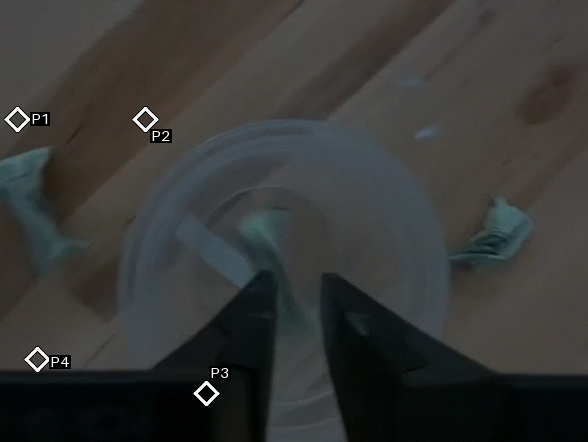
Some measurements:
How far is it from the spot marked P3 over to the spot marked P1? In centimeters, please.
17.2 centimetres.
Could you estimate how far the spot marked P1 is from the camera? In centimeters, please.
15.6 centimetres.
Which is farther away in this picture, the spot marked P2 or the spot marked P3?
The spot marked P2.
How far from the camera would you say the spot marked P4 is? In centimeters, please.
16.4 centimetres.
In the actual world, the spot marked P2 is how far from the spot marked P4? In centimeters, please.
11.5 centimetres.
